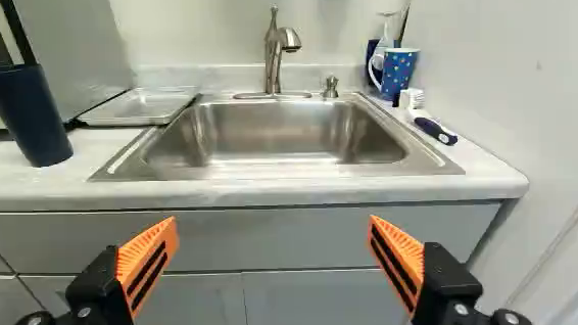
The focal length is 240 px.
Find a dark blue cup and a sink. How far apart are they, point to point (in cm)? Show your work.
Dark blue cup: pixel (27, 114), depth ≈ 40.1 cm
Sink: pixel (167, 144), depth ≈ 58.7 cm
Difference in the image plane ≈ 16.4 cm
Depth difference = 58.7 - 40.1 = 18.6 cm
Distance = sqrt(difference in the image plane^2 + depth difference^2) = sqrt(16.4^2 + 18.6^2) = 24.8 cm
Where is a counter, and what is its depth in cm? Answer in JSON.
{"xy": [9, 181], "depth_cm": 41.6}
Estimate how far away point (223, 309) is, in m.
0.535
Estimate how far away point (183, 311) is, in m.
0.533
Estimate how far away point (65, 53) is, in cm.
55.1
